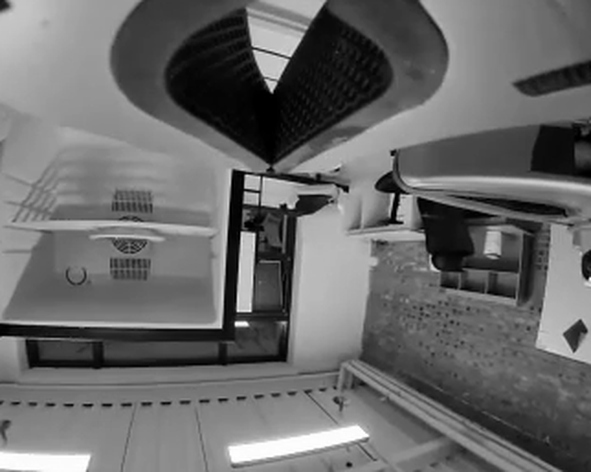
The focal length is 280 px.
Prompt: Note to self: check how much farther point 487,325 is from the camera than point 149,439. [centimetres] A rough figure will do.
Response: 42 cm.

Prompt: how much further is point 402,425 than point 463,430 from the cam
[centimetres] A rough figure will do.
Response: 64 cm.

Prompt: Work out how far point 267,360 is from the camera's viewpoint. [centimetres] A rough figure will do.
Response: 369 cm.

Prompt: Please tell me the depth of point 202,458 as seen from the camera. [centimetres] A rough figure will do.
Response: 181 cm.

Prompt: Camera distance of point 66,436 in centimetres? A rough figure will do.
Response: 164 cm.

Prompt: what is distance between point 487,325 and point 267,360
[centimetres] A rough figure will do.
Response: 284 cm.

